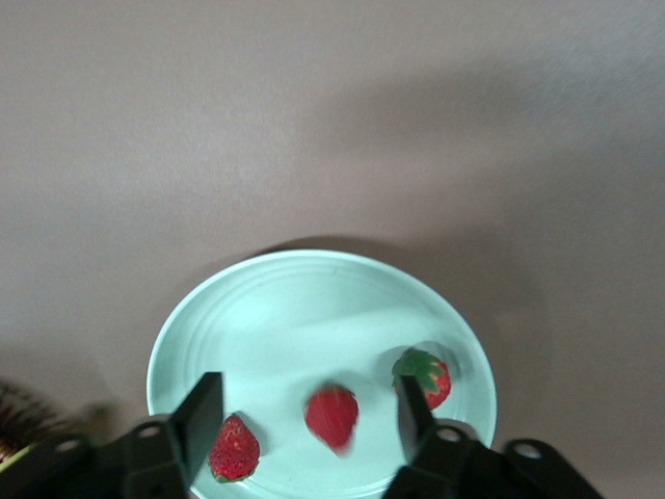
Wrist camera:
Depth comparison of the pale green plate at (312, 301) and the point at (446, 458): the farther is the pale green plate at (312, 301).
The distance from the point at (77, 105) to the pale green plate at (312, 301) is 0.165m.
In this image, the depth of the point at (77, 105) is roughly 0.214m.
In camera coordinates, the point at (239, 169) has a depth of 0.218m.
